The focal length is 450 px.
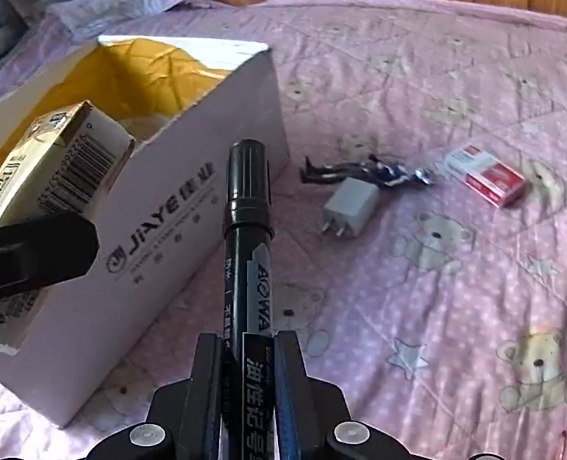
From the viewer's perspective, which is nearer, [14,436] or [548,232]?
[14,436]

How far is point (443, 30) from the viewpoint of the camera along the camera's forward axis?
585 mm

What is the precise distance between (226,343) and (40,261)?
0.053 meters

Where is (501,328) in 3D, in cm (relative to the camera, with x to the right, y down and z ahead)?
(14.7, 6.5, 27.4)

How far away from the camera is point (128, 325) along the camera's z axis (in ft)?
0.956

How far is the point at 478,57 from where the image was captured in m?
0.522

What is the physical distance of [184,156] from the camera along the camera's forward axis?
0.288 metres

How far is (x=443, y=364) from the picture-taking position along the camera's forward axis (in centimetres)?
26.5

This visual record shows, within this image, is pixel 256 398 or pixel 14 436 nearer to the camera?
pixel 256 398

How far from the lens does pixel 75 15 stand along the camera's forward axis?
72.8 centimetres

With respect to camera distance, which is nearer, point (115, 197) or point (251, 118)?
point (115, 197)

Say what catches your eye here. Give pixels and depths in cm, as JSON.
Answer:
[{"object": "black marker", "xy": [248, 331], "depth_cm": 11.6}, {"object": "tissue pack", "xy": [49, 184], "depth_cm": 11.0}, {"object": "white charger", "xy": [351, 207], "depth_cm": 34.4}, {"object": "red packet", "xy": [490, 181], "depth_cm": 34.7}, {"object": "box", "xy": [167, 220], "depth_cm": 29.2}]

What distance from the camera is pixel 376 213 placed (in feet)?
1.185

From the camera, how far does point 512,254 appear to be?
313mm

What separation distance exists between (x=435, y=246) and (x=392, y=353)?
3.79 inches

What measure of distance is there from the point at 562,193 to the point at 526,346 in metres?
0.160

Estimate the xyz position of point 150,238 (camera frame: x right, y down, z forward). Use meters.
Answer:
(-0.085, 0.005, 0.283)
